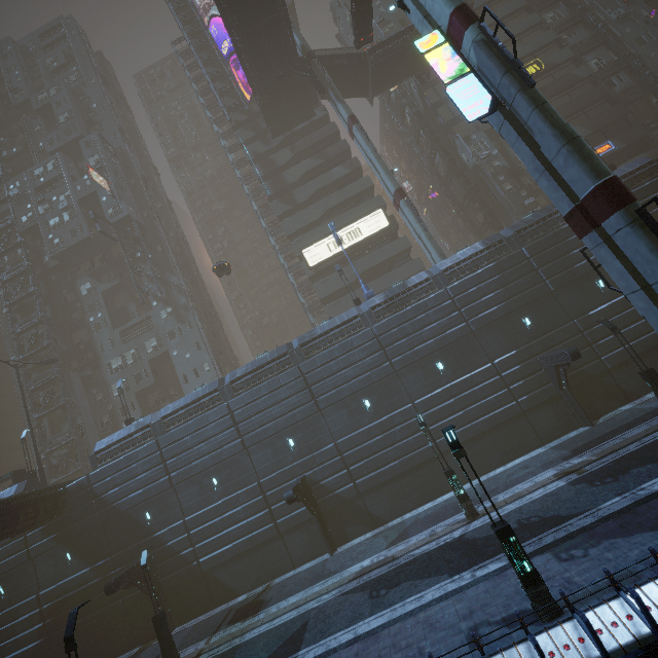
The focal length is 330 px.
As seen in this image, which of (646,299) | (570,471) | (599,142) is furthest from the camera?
(599,142)

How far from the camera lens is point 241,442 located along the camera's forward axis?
2356 centimetres

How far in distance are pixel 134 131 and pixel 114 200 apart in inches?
911

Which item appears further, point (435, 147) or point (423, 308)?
point (435, 147)

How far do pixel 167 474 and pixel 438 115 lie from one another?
151 feet

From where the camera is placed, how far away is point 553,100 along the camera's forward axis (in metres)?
35.9

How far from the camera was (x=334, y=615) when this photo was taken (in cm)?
1431

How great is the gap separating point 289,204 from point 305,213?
2.50 meters

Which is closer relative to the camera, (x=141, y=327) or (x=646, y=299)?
(x=646, y=299)

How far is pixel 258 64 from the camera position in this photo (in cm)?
3278

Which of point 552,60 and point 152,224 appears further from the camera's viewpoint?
point 152,224

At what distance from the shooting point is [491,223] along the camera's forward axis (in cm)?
3688

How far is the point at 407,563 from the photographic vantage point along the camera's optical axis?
15398 millimetres

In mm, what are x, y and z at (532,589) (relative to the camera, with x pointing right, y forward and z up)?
(5685, 9211, -7297)

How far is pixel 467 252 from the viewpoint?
2470 centimetres

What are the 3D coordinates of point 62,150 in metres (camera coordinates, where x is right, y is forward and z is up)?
(-40.01, 49.34, 26.75)

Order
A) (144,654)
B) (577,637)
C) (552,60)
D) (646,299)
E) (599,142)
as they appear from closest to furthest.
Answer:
(577,637) → (646,299) → (144,654) → (599,142) → (552,60)

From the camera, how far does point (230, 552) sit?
22203 mm

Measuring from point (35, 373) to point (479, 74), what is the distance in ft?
185

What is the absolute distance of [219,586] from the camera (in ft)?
72.4

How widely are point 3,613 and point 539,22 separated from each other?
74402mm

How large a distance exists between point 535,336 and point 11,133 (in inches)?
3087

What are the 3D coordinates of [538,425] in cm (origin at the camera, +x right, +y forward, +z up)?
(1351, 2125, -621)
